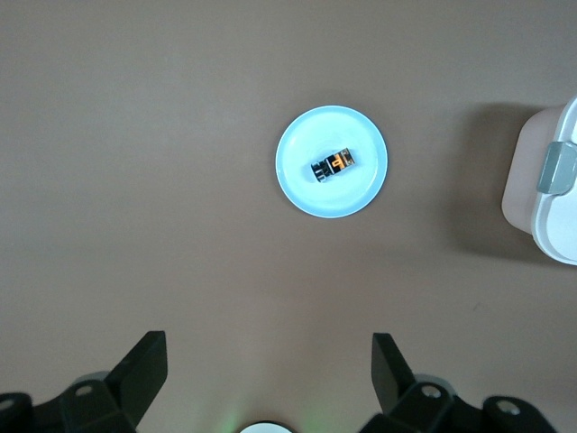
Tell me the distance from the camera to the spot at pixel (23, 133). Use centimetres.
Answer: Looks like 62.4 centimeters.
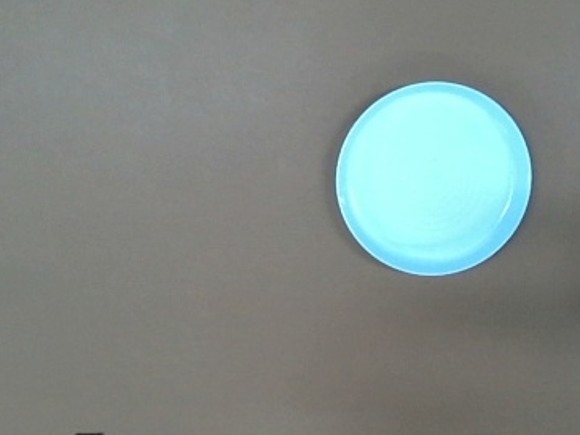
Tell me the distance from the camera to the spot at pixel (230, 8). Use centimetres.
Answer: Looks like 60.6 centimeters.
